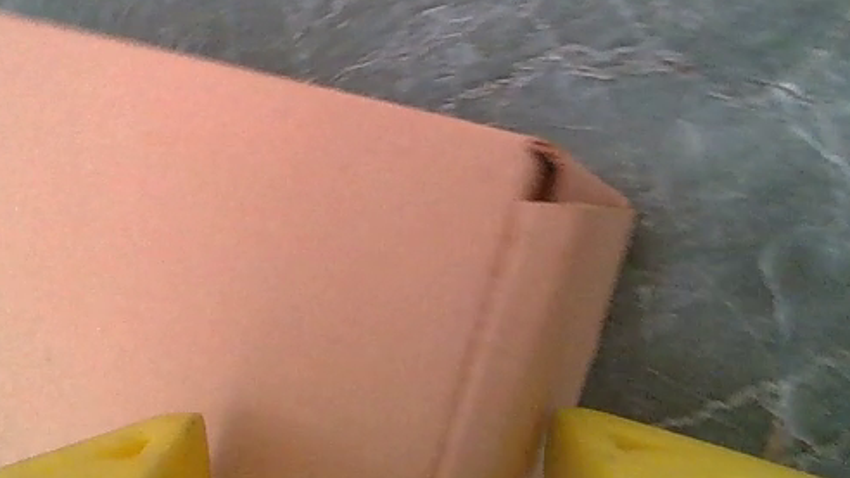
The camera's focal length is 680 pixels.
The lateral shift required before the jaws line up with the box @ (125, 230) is 4.1 cm to the left.
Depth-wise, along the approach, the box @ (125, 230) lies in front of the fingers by 2.9 cm.
